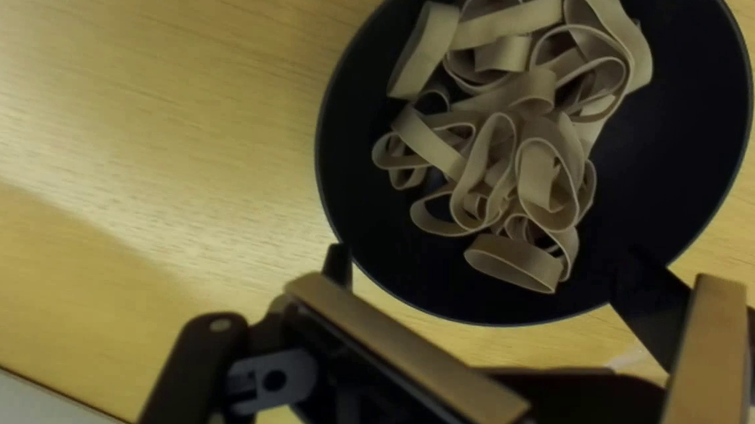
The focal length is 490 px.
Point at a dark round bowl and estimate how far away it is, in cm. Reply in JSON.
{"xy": [671, 145], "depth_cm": 22.1}
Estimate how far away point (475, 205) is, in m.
0.23
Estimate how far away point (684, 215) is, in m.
0.22
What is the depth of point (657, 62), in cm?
21.1
